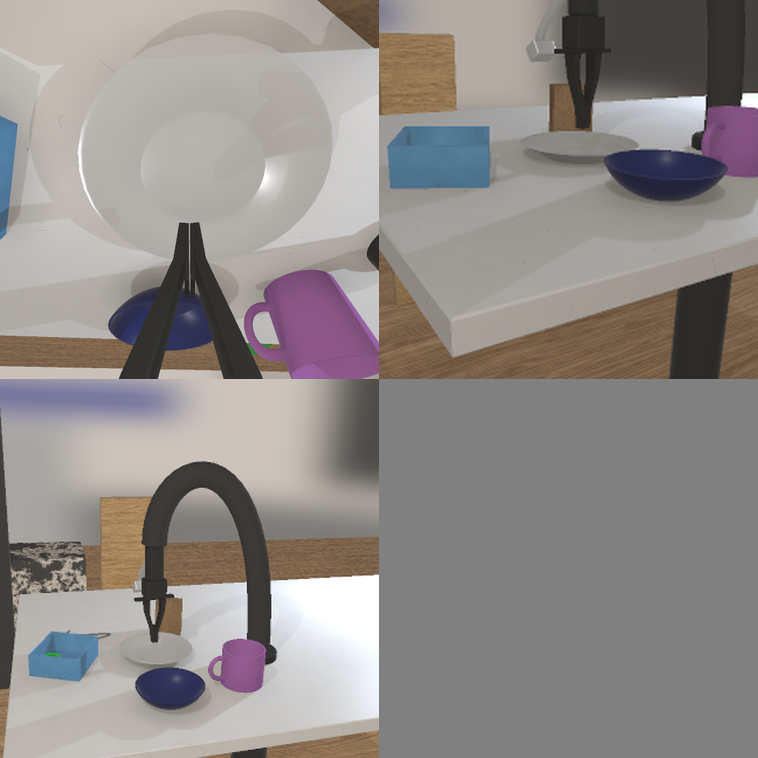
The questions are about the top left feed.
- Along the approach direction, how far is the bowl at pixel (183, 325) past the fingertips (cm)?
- 3.9 centimeters
